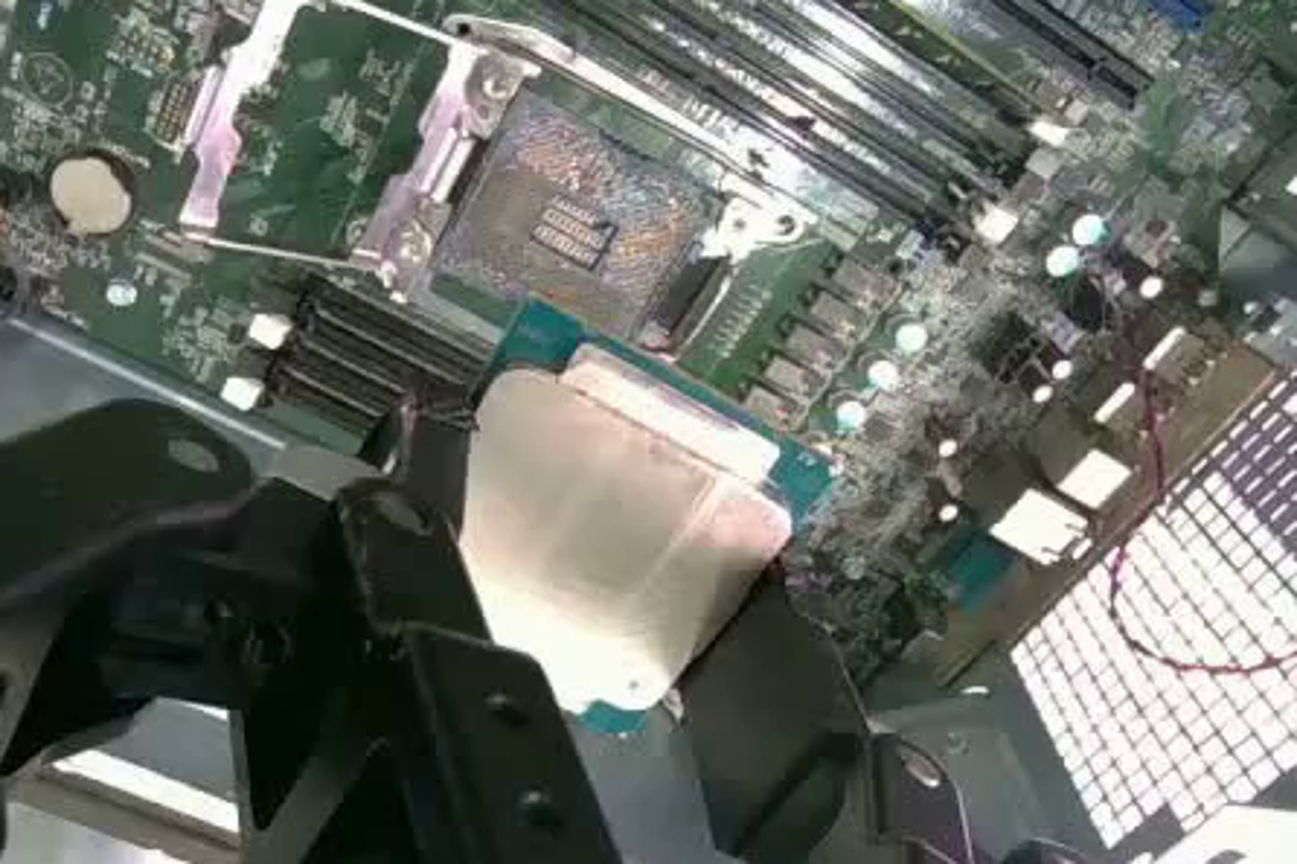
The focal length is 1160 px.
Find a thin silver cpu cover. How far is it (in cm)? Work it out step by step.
Position in the image: (623, 528)
Edge pixels: (476, 434), (726, 619)
Size in pixels = sqrt((726 - 476)^2 + (619 - 434)^2) = 311 px
Actual size ≈ 3.9 cm
Depth = focal length * actual size / size in pixels = 1160 * 3.9 / 311 = 14.5 cm
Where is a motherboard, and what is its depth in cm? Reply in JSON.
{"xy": [873, 164], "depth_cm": 28.7}
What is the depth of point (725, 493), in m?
0.138
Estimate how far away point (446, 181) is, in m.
0.287
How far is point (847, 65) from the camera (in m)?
0.273
